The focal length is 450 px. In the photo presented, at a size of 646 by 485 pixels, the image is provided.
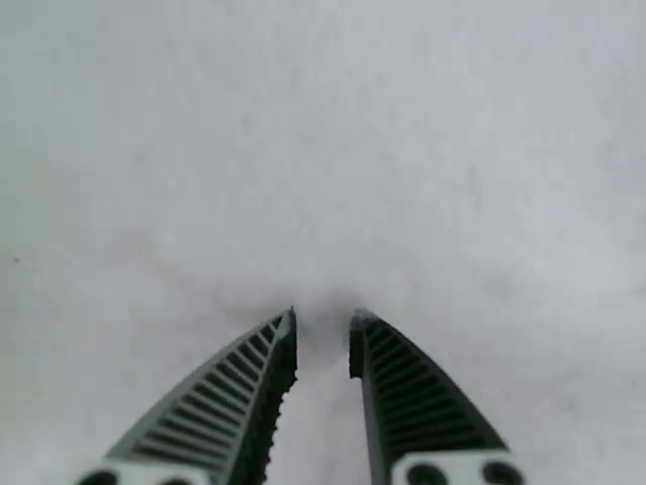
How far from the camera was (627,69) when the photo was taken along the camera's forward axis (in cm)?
10.9

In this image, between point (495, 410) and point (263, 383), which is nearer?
point (263, 383)

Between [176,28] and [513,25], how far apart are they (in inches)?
3.04

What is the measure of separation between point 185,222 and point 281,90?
0.138 ft

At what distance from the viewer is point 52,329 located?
12.9cm

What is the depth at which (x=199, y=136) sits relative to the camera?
0.113 m

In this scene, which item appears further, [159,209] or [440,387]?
[159,209]

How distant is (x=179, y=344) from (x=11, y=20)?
0.090 metres

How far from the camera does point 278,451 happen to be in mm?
146

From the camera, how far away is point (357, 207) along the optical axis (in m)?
0.119

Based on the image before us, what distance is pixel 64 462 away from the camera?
14.5 centimetres

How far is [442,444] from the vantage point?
0.082 meters

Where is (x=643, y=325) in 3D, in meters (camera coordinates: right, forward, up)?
(0.092, 0.131, -0.023)

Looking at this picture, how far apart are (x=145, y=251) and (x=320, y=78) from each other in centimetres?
6.4

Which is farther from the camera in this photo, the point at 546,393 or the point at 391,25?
the point at 546,393

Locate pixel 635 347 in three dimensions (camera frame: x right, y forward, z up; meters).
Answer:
(0.091, 0.133, -0.030)

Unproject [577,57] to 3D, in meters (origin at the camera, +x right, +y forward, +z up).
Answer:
(0.060, 0.108, 0.044)

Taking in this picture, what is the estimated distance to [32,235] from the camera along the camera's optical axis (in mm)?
120

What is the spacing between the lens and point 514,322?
5.14 inches

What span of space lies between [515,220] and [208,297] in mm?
86
